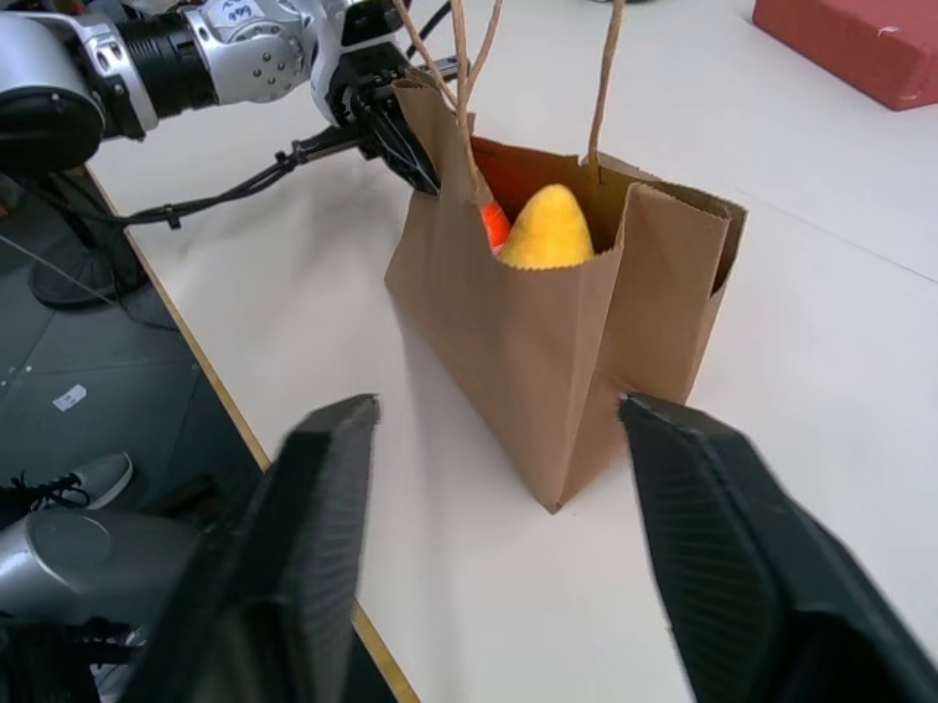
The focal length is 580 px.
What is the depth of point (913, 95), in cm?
49.1
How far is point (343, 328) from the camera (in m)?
0.37
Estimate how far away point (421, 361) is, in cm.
33.8
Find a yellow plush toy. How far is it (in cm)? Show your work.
Position in the image: (544, 229)
Opposite edges: (508, 238), (584, 219)
Span in pixels = √((584 - 508)² + (238 - 219)²) = 78 px
Actual span ≈ 3.4 cm
Distance from the camera = focal length · actual span / span in pixels = 580 · 3.4 / 78 = 25.3 cm
